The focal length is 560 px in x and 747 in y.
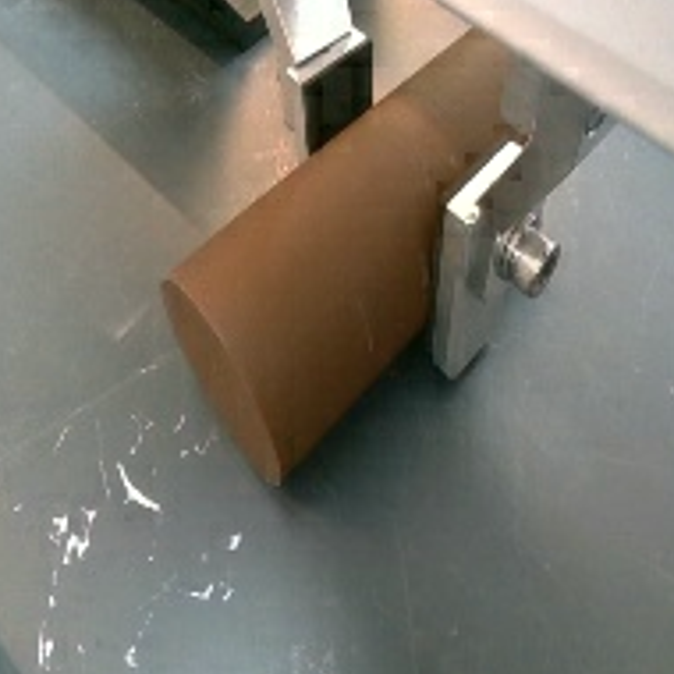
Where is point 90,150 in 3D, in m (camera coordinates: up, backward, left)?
(0.044, -0.181, 0.077)

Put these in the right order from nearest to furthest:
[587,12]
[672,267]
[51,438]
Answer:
[587,12]
[51,438]
[672,267]

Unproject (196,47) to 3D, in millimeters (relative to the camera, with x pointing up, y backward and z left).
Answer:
(77, -204, 50)

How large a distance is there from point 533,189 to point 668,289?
0.223 feet

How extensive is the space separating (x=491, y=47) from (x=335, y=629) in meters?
0.12

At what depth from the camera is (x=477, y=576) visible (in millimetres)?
119

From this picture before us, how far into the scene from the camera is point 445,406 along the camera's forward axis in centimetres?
13.8

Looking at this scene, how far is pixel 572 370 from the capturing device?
14.1 cm

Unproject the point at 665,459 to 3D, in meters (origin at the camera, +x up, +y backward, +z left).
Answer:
(-0.022, -0.130, -0.081)

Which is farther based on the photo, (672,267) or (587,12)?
(672,267)

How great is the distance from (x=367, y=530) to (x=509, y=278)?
53 mm

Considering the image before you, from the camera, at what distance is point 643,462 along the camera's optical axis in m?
0.13

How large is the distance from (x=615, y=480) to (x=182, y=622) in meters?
0.10

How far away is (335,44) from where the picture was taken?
143 mm

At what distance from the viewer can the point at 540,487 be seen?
127 mm

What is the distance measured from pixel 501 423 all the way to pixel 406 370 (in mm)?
26

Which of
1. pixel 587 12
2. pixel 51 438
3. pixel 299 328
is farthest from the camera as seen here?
pixel 51 438

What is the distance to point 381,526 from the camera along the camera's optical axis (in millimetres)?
124

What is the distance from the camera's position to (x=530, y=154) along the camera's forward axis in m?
0.11

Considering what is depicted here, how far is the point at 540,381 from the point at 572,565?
3.7 cm

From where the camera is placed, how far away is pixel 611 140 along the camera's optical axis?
18.1cm

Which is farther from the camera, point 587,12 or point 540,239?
point 540,239
